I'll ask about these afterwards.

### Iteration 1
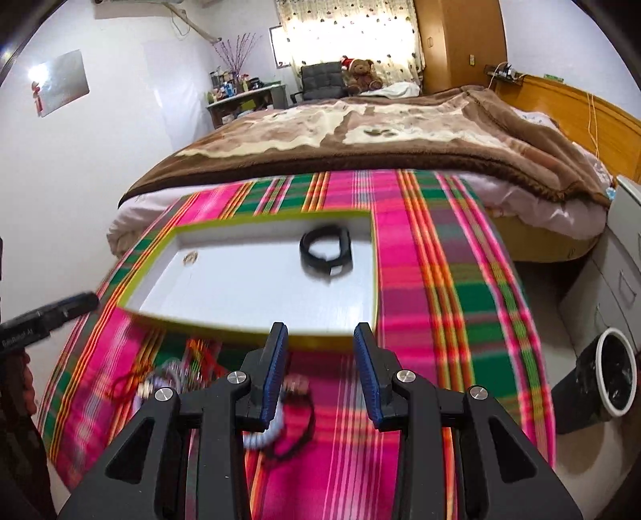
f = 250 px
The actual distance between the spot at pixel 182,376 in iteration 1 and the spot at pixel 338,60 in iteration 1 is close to 275.4 centimeters.

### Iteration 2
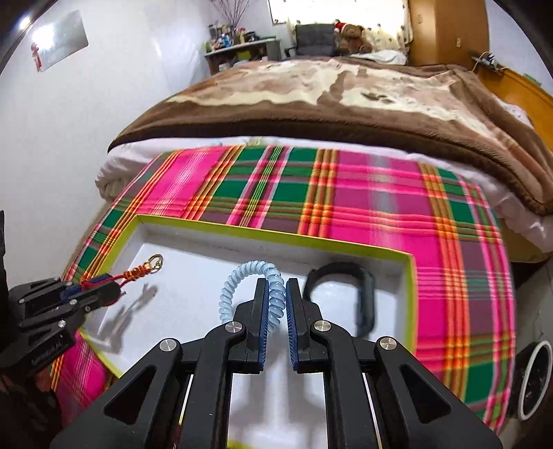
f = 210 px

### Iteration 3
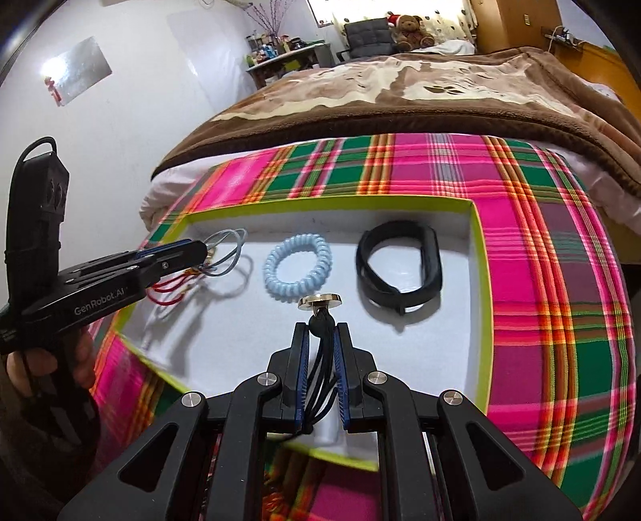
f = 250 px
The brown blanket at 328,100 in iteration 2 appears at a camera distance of 52.7 centimeters.

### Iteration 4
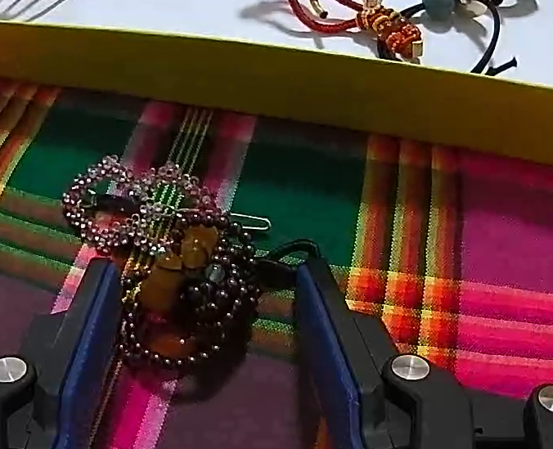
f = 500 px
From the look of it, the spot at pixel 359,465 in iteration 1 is 11.8 centimeters from the camera.
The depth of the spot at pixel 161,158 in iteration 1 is 149.2 centimeters.

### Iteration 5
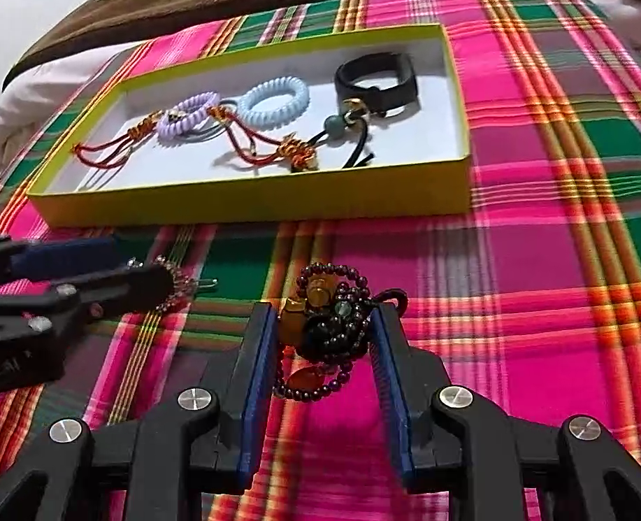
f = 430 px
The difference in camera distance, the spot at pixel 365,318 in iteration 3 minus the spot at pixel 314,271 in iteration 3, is -2.4 centimeters.
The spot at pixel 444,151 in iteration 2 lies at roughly 28.3 centimeters from the camera.
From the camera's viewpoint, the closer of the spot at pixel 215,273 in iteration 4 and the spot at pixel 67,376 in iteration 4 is the spot at pixel 67,376 in iteration 4.
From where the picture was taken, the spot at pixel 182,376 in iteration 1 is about 16.2 centimeters away.
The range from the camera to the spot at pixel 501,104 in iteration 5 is 23.6 centimeters.
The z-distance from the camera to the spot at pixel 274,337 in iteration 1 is 10.2 centimeters.
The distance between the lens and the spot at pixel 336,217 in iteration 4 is 14.2 centimeters.
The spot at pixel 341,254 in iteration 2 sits 15.2 centimeters from the camera.
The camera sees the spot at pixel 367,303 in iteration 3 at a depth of 14.8 centimeters.
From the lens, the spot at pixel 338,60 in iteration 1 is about 181.8 centimeters away.
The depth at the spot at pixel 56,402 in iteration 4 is 7.2 centimeters.
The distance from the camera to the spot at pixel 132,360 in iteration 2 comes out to 13.5 centimeters.
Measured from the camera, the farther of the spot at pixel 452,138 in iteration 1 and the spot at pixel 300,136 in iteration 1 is the spot at pixel 300,136 in iteration 1.
